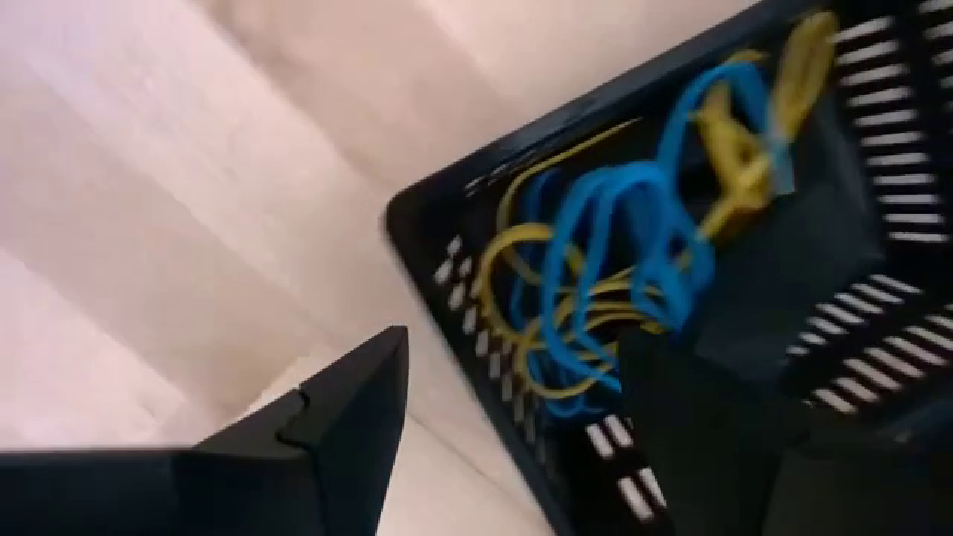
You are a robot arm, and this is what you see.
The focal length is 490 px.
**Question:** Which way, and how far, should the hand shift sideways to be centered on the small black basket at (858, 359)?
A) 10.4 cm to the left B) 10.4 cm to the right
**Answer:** B)

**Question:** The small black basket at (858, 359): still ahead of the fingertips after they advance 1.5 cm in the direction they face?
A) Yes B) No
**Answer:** A)

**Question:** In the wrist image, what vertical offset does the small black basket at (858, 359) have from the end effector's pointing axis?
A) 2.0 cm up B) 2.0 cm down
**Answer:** B)

